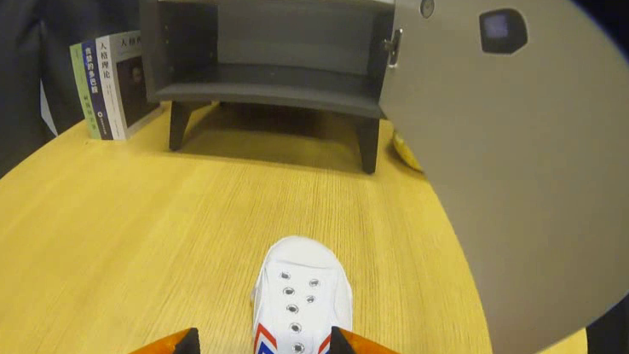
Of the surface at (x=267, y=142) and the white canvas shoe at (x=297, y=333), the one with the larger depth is the surface at (x=267, y=142).
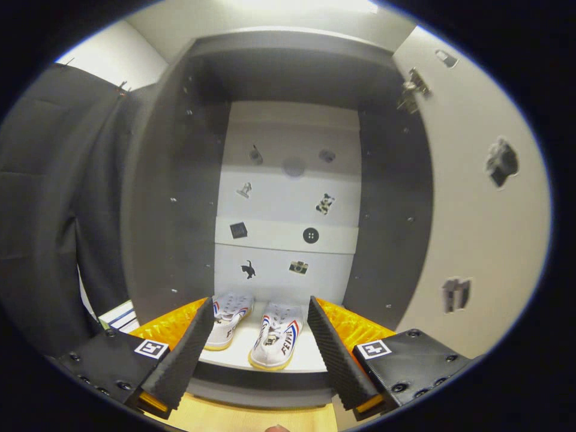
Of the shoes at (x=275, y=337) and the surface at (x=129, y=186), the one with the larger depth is the shoes at (x=275, y=337).
